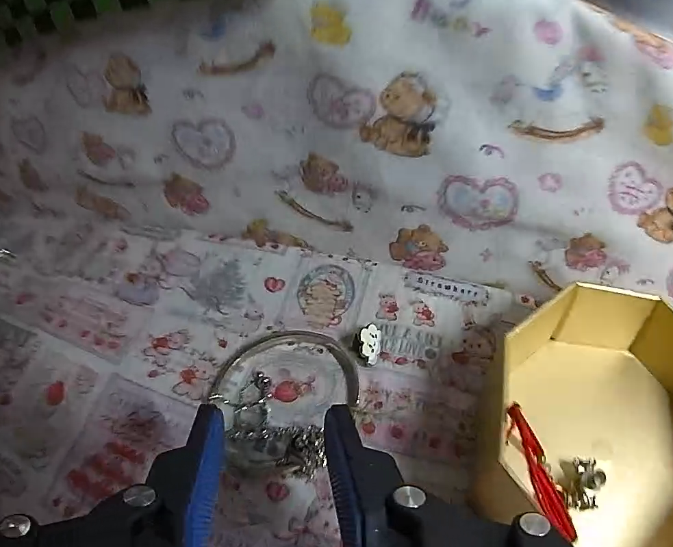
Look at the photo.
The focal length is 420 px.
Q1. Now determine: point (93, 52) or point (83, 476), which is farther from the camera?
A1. Point (93, 52).

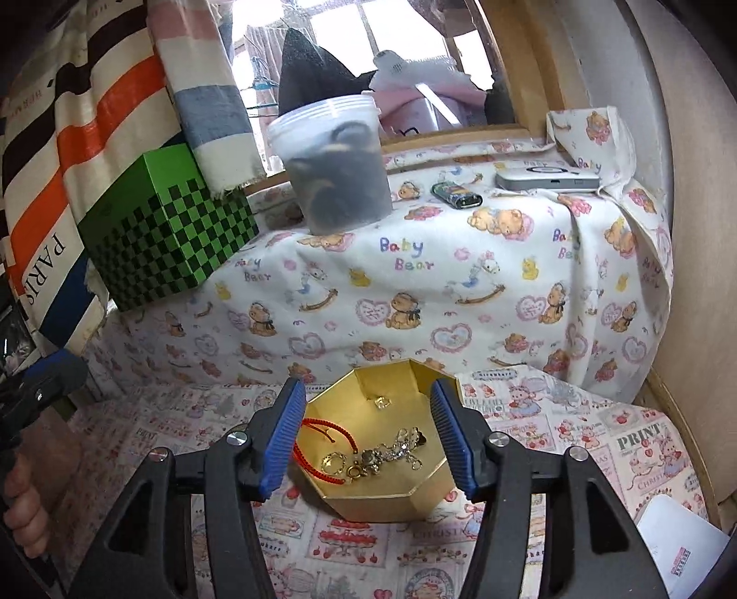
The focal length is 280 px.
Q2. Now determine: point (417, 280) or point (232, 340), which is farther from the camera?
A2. Point (232, 340).

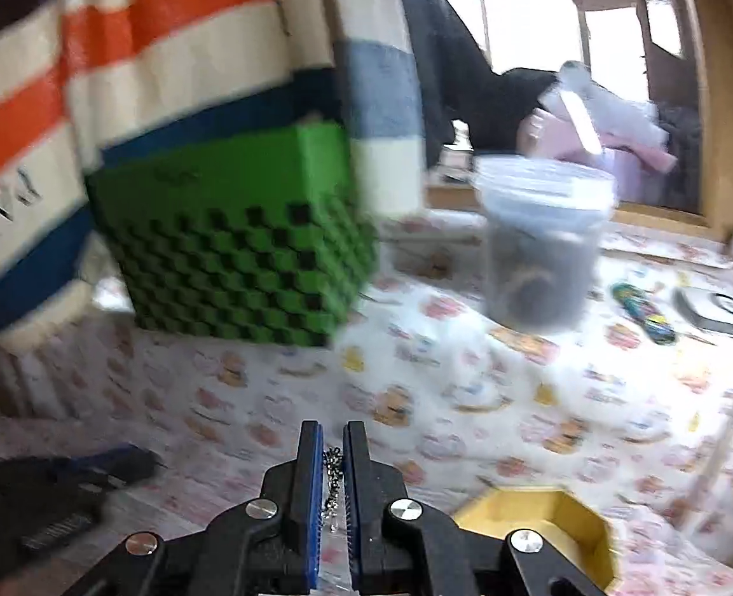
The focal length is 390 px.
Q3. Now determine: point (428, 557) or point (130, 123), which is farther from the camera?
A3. Point (130, 123).

